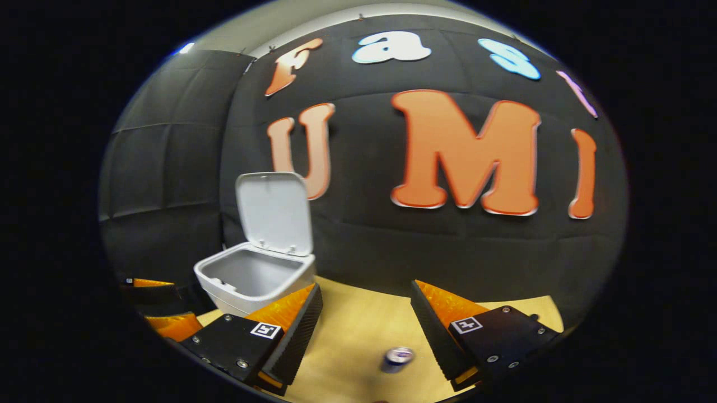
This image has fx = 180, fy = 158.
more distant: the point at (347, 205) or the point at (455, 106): The point at (347, 205)
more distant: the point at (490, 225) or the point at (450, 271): The point at (450, 271)
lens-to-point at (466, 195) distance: 42.6 centimeters
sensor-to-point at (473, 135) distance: 37.2 centimeters
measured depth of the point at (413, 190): 47.7 centimeters
